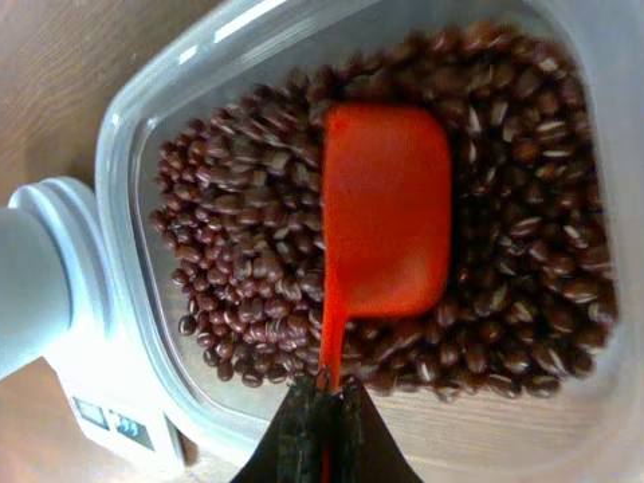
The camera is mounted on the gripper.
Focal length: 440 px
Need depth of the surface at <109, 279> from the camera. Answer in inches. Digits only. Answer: 11.1
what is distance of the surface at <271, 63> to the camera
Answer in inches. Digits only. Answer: 4.6
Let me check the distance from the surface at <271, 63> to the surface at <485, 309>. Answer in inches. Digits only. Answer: 3.3
